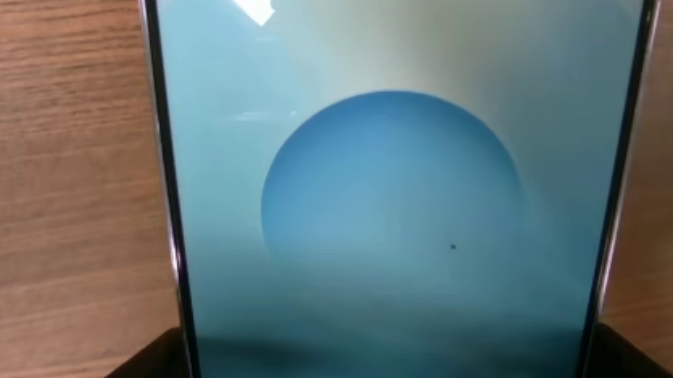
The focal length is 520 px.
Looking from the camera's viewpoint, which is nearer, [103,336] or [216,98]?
[216,98]

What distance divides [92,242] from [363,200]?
16.3 centimetres

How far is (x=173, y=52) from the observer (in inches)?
3.02

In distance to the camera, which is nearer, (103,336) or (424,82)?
(424,82)

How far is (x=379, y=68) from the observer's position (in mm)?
75

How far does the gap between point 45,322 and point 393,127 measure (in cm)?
19.8

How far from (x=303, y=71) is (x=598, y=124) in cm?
4.4

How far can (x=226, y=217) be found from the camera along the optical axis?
8.5 cm

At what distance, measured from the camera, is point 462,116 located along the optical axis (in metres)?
0.077

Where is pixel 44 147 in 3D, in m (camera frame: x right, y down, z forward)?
(-0.105, -0.015, 0.198)

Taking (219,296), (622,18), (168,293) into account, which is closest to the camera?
(622,18)

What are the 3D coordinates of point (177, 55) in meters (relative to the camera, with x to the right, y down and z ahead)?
(-0.023, -0.019, 0.077)

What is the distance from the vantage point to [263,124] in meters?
0.080

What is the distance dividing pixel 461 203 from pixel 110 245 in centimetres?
17.0

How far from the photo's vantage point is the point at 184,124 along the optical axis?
0.264 ft

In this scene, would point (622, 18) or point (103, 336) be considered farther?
point (103, 336)

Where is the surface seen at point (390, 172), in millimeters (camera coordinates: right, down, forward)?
(9, -3, 81)

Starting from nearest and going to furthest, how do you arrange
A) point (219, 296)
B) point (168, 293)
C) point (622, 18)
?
1. point (622, 18)
2. point (219, 296)
3. point (168, 293)

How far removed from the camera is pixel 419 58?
7.4cm

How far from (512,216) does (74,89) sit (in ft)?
0.554

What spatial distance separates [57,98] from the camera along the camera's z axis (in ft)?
0.634

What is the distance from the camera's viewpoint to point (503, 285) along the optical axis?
8.5 cm

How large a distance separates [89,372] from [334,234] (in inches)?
7.48
